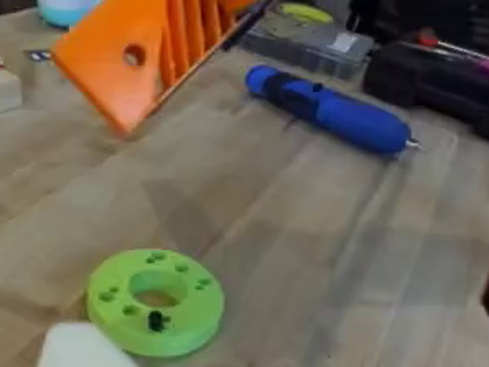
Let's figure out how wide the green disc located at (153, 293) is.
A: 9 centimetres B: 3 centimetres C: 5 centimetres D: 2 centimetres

A: 9 centimetres

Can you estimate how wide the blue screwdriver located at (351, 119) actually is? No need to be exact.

4 centimetres

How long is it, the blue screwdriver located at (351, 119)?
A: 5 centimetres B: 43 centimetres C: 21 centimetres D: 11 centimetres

C: 21 centimetres

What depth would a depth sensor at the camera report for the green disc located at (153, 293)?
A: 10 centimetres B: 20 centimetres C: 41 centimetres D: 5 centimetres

C: 41 centimetres

